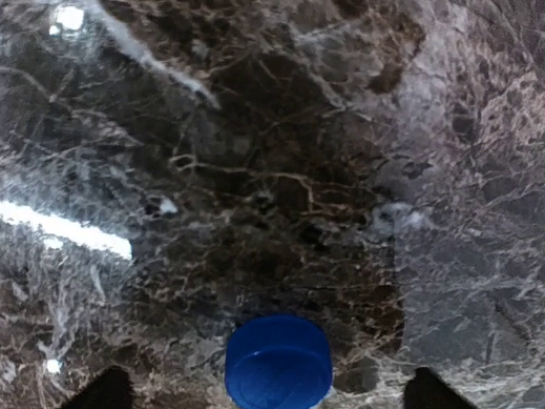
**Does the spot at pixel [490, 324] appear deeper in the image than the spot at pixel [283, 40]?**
yep

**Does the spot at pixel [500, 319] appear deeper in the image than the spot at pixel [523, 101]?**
yep

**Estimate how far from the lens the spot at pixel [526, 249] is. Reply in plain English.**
From the lens, the spot at pixel [526, 249] is about 4 inches away.

